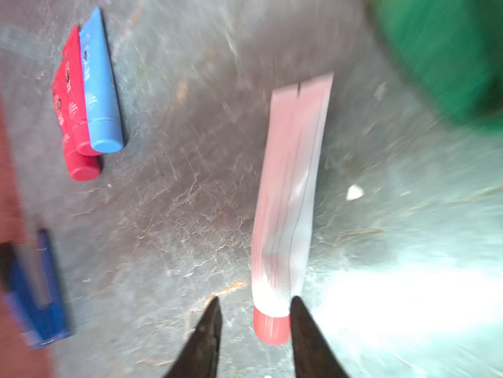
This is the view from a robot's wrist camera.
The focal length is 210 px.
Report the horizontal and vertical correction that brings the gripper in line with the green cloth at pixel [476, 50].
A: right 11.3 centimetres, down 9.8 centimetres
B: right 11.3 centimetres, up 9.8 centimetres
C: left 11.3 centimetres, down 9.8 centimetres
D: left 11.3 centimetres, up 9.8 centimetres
B
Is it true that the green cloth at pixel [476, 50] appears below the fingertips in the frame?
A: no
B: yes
A
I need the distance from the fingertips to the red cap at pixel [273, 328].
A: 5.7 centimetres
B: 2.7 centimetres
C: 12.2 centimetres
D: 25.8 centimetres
A
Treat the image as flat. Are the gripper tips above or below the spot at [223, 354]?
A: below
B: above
B
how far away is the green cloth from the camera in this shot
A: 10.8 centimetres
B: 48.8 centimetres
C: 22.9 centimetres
A
